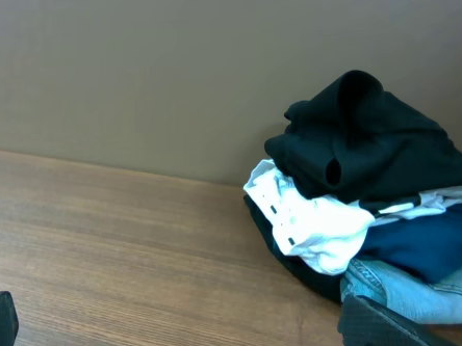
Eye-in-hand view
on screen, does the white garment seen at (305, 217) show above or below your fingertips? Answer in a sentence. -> The white garment seen at (305, 217) appears above the fingertips in the picture.
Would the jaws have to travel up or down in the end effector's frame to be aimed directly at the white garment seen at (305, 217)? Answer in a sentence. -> It's down.
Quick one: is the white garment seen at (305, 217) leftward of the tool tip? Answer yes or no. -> No.
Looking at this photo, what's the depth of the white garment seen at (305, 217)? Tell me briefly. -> 38.0 cm from the camera.
